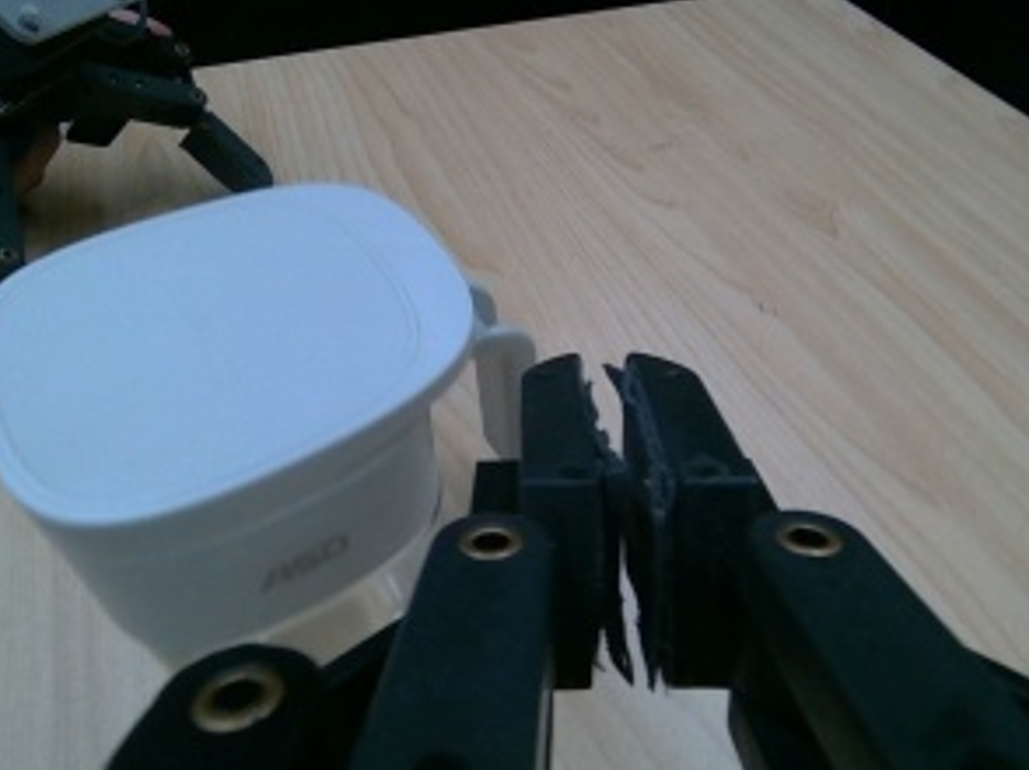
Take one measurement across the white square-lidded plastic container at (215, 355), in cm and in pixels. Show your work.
Physical size: about 8.8 cm
Opposite edges: (67, 557), (440, 250)
Size in pixels = sqrt((440 - 67)^2 + (557 - 250)^2) = 483 px
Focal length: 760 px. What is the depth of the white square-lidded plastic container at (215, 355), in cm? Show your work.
Depth = focal length * physical size / size in pixels = 760 * 8.8 / 483 = 13.8 cm
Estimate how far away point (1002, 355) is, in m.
0.310
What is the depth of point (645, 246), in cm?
34.3
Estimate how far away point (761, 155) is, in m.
0.400
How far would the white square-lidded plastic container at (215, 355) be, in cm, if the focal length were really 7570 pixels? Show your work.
Depth = focal length * physical size / size in pixels = 7570 * 8.8 / 483 = 137.9 cm
